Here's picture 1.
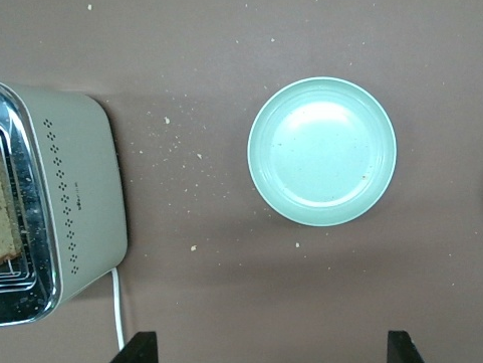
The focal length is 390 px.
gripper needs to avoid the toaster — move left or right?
right

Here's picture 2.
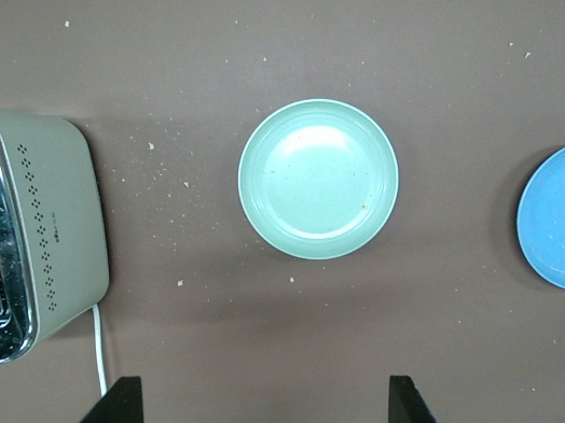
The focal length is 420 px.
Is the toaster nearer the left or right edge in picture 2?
left

